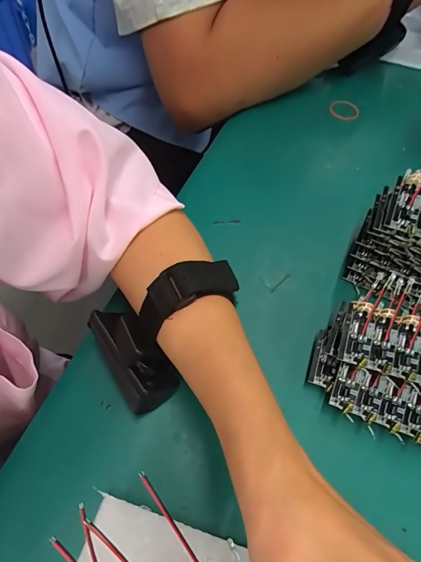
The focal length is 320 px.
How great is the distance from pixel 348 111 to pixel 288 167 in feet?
0.33

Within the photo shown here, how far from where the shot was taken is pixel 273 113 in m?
0.43

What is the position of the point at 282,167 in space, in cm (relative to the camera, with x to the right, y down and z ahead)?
(10.0, -15.0, 49.0)

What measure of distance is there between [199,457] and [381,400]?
0.417 ft

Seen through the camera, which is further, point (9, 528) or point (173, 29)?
point (173, 29)

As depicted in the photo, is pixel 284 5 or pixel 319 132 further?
pixel 319 132

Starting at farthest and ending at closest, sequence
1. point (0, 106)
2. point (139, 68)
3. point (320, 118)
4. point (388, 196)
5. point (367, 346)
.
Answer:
point (139, 68) > point (320, 118) > point (388, 196) > point (367, 346) > point (0, 106)

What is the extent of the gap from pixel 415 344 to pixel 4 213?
25.8 centimetres

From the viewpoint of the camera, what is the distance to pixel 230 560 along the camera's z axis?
0.15 m

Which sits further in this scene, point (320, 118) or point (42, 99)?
point (320, 118)

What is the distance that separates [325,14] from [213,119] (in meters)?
0.13

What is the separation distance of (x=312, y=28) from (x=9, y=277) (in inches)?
14.35

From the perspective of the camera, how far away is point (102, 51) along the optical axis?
1.795 ft

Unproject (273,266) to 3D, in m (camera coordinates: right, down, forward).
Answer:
(0.117, -0.017, 0.625)

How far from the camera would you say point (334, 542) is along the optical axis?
100mm

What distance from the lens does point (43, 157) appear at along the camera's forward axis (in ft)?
0.59

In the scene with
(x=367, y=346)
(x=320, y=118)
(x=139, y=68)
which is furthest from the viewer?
(x=139, y=68)

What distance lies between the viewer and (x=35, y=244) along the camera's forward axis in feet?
0.61

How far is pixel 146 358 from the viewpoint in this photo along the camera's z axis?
185 mm

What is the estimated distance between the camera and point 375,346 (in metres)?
0.21

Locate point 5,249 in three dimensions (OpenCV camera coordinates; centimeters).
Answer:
(-11.5, -1.5, 18.5)

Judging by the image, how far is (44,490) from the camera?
0.602 feet

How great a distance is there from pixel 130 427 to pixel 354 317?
0.17 meters
